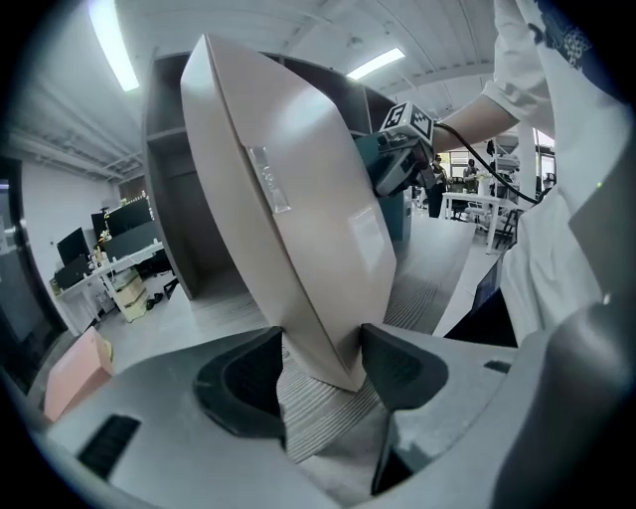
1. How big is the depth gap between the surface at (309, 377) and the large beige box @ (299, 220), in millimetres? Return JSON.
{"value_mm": 47}
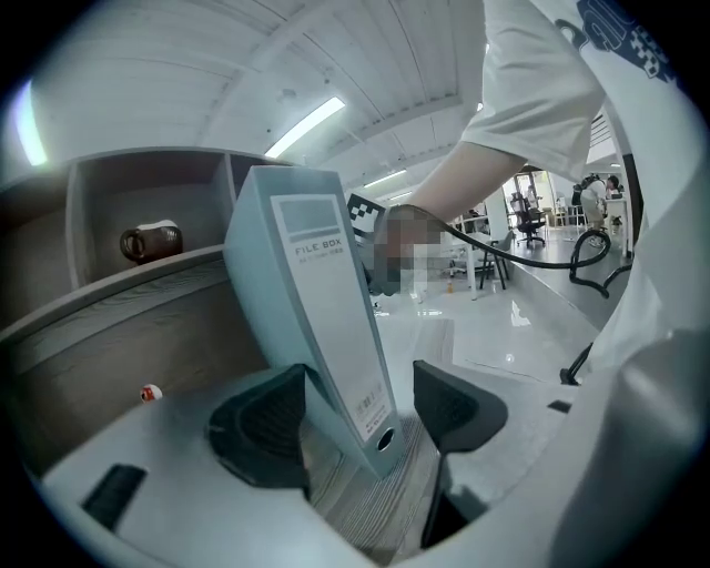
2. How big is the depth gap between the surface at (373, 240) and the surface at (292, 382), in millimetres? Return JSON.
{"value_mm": 144}
